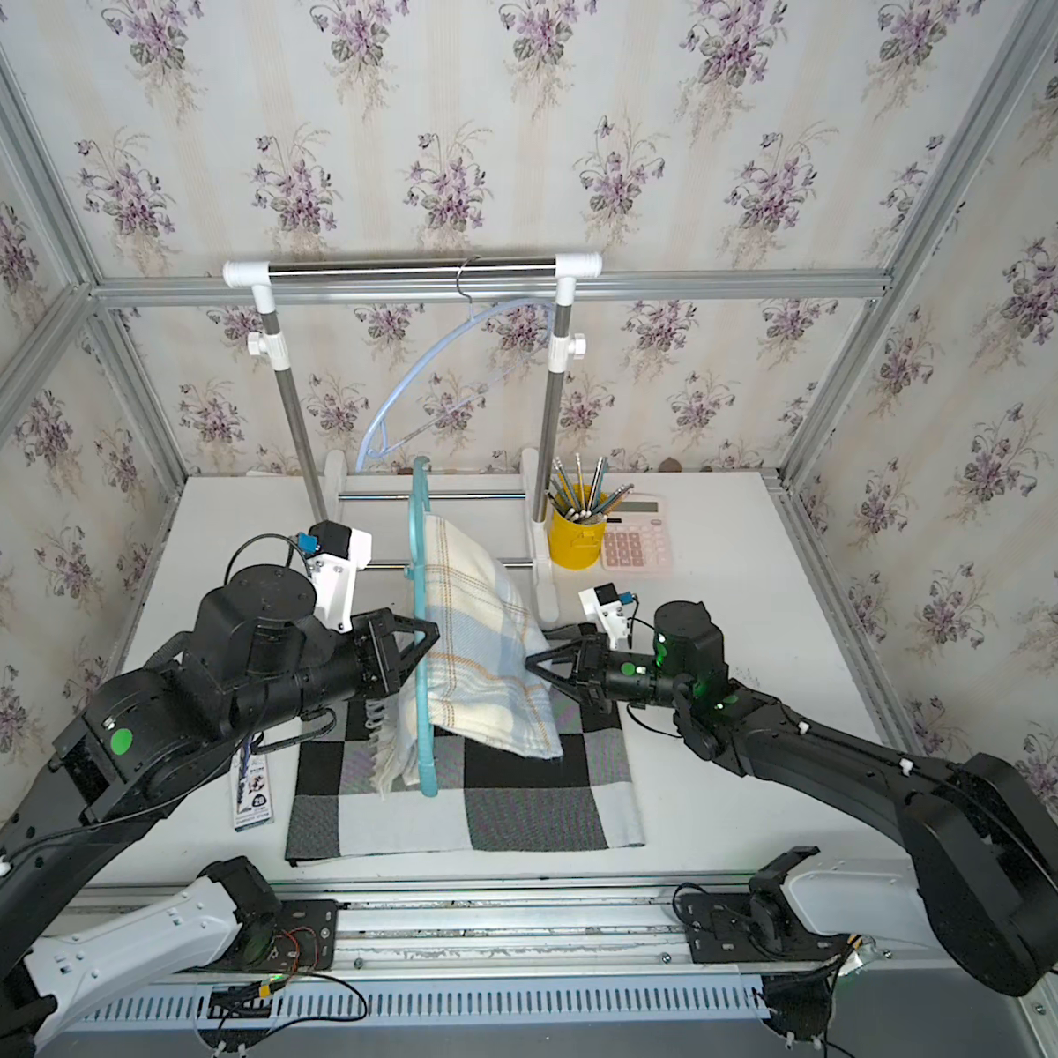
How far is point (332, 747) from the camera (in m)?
0.878
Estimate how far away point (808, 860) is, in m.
0.660
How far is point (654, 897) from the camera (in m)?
0.786
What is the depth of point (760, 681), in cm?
96.1
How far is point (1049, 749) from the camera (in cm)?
75.8
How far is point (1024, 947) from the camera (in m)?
0.409
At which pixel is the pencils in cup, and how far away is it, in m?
(577, 501), 1.065 m
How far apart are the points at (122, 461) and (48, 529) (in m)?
0.218
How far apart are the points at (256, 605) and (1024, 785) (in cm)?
54.1
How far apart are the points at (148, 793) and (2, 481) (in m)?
0.717
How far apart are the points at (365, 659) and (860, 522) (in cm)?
96.2
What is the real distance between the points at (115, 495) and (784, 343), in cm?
114.9
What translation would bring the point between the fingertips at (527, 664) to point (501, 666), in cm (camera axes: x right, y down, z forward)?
-3.6, -0.8, -5.2
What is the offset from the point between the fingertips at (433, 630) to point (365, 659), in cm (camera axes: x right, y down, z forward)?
-4.8, 0.9, -9.0
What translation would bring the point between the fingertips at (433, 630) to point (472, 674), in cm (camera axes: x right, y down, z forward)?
3.7, 5.8, 8.5
